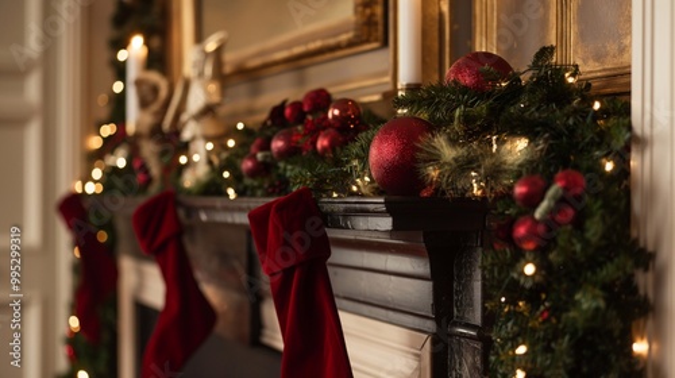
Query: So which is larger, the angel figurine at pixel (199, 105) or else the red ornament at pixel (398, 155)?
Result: angel figurine
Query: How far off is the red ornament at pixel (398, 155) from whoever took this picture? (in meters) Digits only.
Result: 1.82
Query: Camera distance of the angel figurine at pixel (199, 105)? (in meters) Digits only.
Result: 2.59
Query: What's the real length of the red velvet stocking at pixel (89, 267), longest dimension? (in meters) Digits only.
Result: 0.37
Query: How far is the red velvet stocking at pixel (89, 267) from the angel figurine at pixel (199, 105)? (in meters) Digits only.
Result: 0.75
